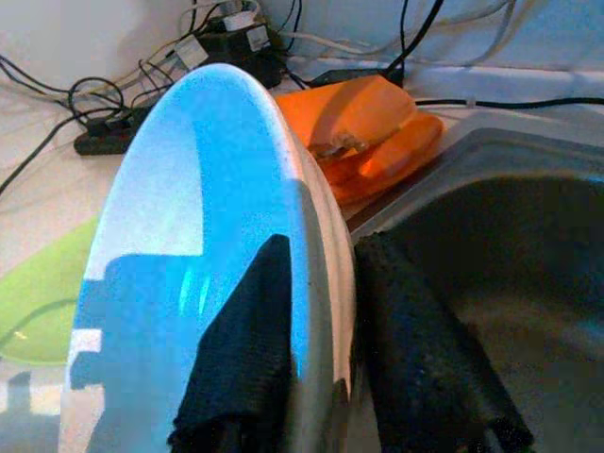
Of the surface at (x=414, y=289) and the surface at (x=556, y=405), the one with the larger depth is the surface at (x=556, y=405).
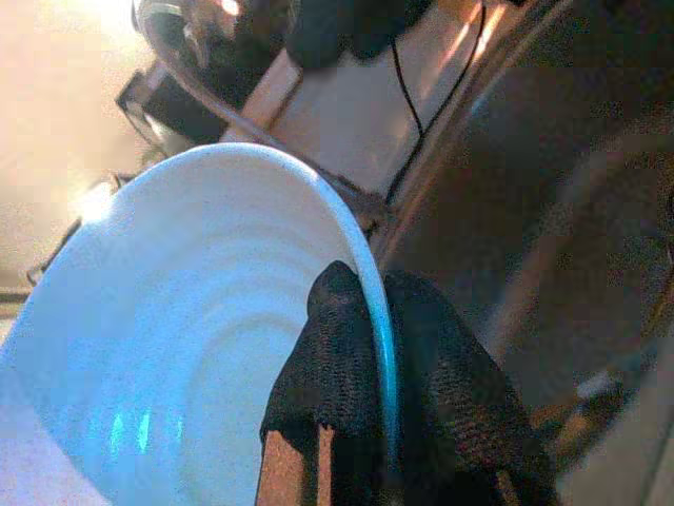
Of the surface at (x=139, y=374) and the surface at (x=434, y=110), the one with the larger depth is the surface at (x=434, y=110).
